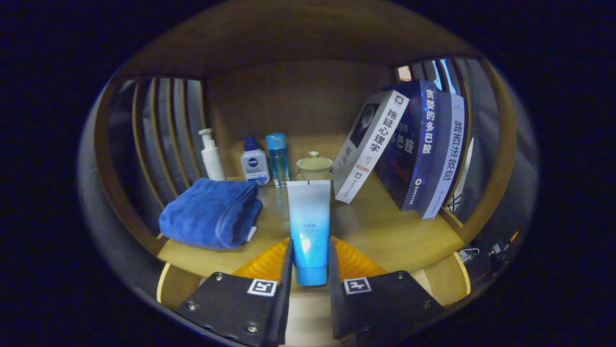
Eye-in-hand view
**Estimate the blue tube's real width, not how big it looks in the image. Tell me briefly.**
Probably around 3.4 cm.

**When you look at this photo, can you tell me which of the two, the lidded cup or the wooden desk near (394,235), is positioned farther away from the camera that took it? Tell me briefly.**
The farther one is the lidded cup.

